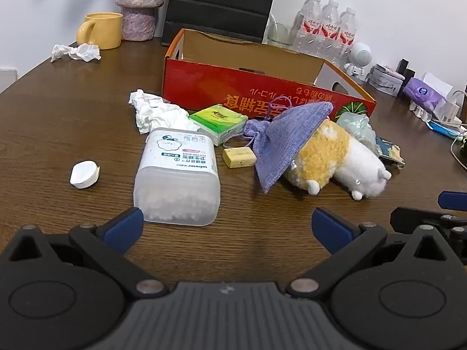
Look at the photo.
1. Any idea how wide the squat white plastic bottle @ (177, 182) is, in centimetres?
About 6.2 cm.
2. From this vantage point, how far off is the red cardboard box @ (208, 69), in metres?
About 0.328 m.
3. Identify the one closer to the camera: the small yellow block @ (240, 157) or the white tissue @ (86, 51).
The small yellow block.
